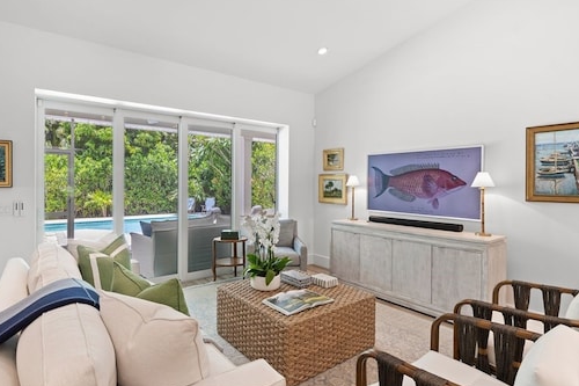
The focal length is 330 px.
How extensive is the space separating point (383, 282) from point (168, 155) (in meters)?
3.03

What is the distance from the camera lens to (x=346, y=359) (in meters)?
2.48

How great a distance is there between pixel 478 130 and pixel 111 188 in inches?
161

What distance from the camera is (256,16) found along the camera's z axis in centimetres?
336

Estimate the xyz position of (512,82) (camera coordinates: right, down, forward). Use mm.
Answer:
(2145, -1070, 3397)

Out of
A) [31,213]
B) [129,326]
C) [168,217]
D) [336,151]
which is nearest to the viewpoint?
[129,326]

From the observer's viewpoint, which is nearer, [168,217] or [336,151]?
[168,217]

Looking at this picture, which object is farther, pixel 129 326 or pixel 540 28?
pixel 540 28

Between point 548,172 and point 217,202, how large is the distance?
3.65 metres

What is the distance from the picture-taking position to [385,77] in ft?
14.5

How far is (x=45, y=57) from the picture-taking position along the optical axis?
3.00 m

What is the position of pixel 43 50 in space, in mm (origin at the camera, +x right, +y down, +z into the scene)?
(-2387, -1380, 2986)

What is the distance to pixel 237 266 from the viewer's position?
4.47 m

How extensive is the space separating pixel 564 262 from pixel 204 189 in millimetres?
3889

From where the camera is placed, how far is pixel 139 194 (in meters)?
3.90

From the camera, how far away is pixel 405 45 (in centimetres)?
421

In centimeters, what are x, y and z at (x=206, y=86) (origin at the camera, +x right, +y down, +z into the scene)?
(-109, -138, 418)

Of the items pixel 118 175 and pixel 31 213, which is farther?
pixel 118 175

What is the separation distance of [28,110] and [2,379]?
9.74ft

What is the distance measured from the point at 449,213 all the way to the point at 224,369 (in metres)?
3.24

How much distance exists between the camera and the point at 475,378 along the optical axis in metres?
1.60

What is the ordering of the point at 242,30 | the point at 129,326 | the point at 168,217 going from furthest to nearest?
the point at 168,217 → the point at 242,30 → the point at 129,326

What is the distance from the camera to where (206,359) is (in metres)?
1.15
